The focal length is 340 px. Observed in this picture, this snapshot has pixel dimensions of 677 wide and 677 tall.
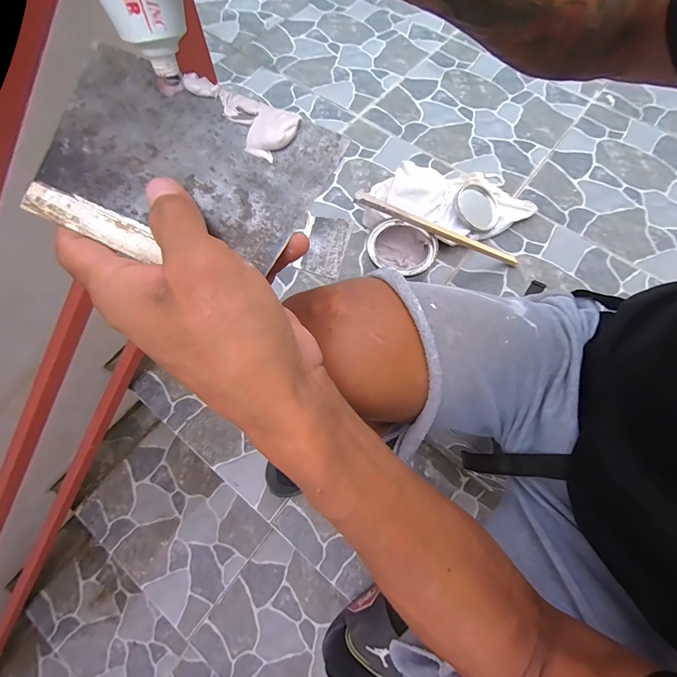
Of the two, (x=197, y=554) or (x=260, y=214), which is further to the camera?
(x=197, y=554)

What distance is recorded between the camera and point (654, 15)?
0.715ft

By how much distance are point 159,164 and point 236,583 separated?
847mm

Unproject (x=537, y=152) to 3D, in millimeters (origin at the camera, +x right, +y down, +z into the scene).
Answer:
(433, -404, 743)

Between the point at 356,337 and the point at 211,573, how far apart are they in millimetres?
793

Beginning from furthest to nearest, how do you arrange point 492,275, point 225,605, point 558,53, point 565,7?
1. point 225,605
2. point 492,275
3. point 558,53
4. point 565,7

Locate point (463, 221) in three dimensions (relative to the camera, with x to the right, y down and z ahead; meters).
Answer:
(0.223, -0.208, 0.609)

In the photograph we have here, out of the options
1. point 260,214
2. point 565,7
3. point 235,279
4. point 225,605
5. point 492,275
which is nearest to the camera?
point 235,279

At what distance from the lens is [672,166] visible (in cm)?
73.3

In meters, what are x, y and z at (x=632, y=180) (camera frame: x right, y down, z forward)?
(0.613, -0.329, 0.714)

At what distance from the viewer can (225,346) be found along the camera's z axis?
0.125 metres

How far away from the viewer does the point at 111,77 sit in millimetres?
170

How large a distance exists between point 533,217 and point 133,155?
0.715 metres

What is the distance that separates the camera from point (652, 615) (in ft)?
0.695

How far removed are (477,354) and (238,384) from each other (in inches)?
7.50

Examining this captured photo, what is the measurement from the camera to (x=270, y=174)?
0.159 metres

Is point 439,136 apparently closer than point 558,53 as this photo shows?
No

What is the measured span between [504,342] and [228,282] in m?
0.233

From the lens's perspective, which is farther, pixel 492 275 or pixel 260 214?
pixel 492 275

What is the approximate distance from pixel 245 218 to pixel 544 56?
0.832 feet

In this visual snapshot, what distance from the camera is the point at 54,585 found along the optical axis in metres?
0.880

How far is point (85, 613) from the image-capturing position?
33.72 inches

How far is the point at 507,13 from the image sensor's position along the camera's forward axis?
21.2 centimetres
